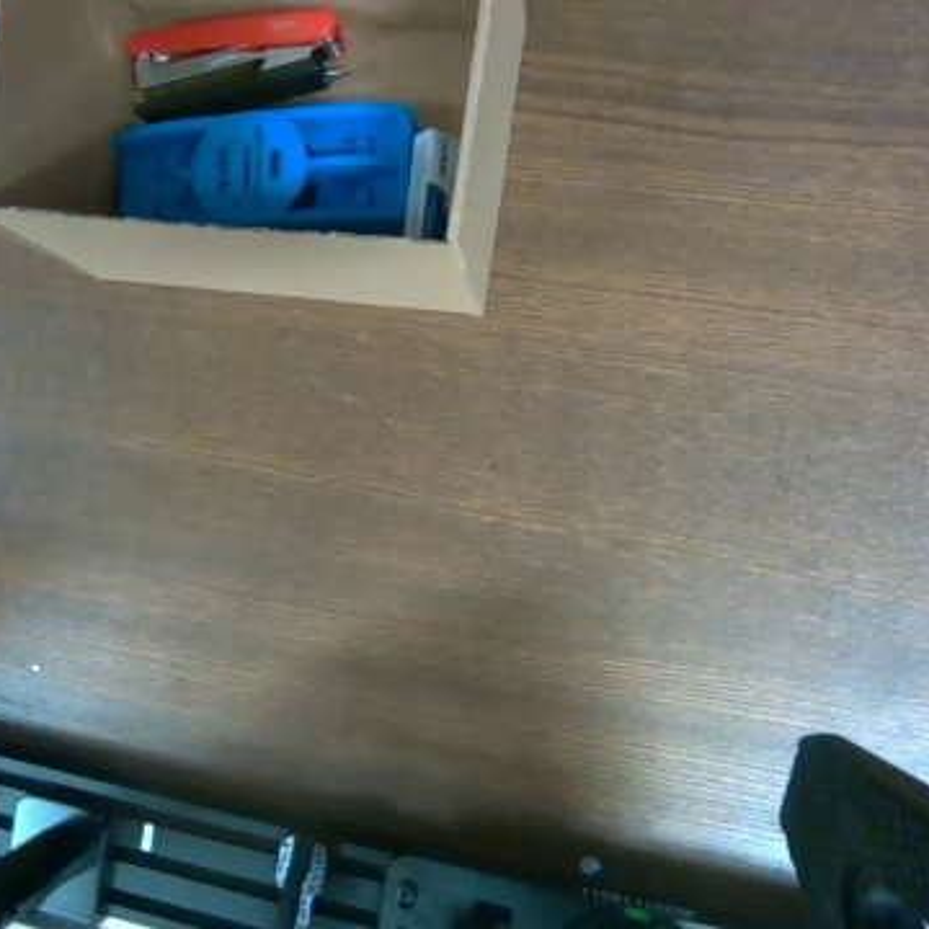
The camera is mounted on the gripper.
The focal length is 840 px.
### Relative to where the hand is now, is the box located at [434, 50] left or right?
right

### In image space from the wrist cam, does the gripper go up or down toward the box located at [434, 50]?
up

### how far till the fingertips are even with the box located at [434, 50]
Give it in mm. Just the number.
358

